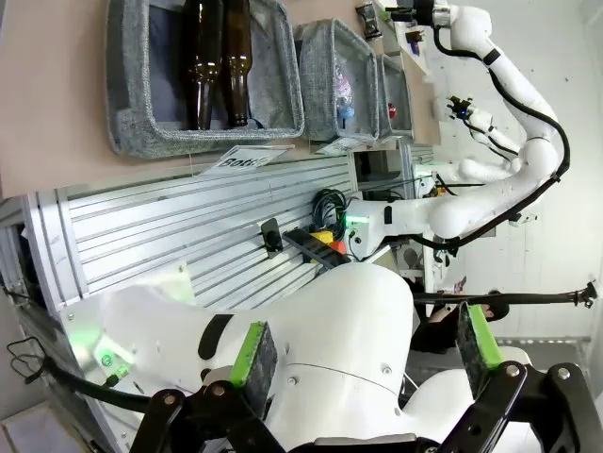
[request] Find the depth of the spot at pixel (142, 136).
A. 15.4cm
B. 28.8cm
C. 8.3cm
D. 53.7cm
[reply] B. 28.8cm
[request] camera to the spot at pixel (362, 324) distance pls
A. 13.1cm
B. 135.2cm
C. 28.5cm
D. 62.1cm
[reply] C. 28.5cm
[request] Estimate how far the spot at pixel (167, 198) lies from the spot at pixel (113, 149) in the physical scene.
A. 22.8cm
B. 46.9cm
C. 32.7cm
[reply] A. 22.8cm
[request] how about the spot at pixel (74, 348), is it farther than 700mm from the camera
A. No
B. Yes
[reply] A. No
